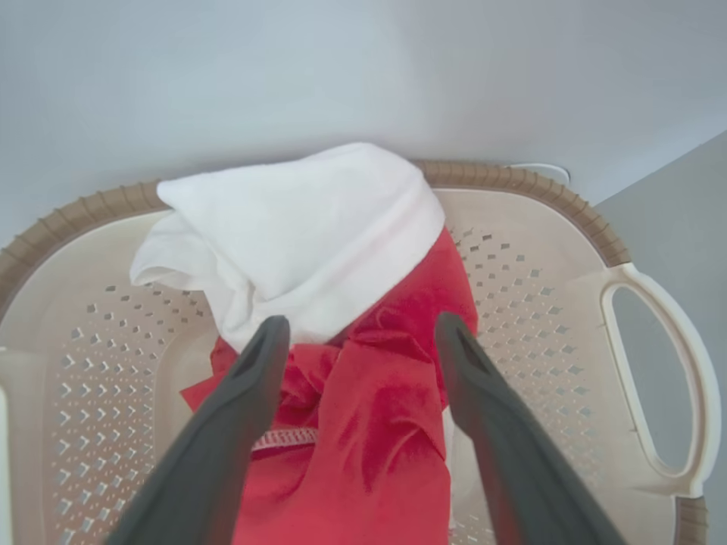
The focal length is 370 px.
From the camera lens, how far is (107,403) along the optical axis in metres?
0.19

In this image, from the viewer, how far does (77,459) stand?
175 millimetres

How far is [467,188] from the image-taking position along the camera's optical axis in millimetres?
192

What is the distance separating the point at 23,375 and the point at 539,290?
260 mm

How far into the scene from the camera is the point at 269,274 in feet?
0.51

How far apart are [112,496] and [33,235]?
14.1cm

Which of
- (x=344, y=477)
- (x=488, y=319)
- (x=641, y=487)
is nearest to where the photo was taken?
(x=344, y=477)

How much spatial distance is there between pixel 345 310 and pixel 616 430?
160 mm

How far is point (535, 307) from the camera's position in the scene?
0.733 ft

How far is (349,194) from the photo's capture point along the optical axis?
153mm

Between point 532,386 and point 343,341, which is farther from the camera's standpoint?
point 532,386

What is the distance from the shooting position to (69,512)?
0.543 feet

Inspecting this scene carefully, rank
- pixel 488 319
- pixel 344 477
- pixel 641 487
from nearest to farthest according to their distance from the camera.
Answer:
pixel 344 477 → pixel 641 487 → pixel 488 319

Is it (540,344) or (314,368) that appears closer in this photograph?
(314,368)

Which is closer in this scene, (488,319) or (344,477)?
(344,477)

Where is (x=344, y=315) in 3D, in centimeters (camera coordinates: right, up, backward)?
(-0.8, -1.8, -15.5)

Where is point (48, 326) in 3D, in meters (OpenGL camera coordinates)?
(-0.138, -0.024, -0.156)

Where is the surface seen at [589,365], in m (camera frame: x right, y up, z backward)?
(0.125, -0.051, -0.203)

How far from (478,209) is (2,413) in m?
0.24

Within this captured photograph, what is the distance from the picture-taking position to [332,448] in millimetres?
131

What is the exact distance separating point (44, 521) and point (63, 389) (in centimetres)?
5.6

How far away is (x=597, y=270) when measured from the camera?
0.19 meters

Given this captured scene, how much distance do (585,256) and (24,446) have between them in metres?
0.28
